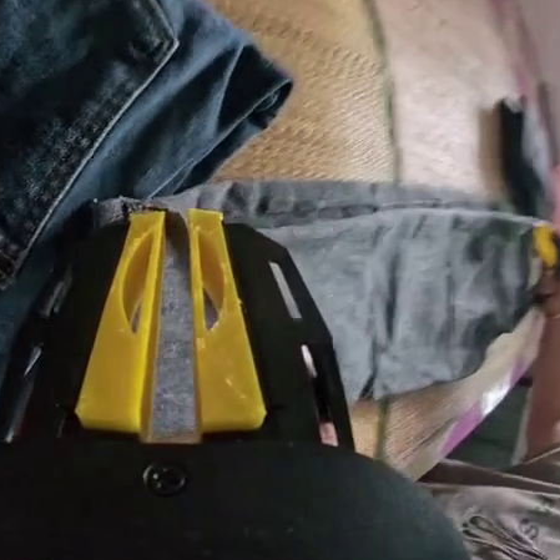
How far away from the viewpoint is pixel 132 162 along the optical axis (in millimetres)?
291

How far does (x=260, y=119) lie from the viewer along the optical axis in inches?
15.07

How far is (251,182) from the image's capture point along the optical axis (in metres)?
0.464

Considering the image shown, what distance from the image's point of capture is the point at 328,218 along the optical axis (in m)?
0.561

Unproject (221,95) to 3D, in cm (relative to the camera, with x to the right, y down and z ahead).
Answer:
(-5.4, -19.1, 33.1)

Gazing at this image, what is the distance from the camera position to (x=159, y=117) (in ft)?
0.969

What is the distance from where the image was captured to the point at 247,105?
1.164 feet

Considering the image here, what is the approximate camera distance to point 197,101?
1.021 feet

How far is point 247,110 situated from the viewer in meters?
0.357

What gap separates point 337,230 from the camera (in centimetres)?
57.4
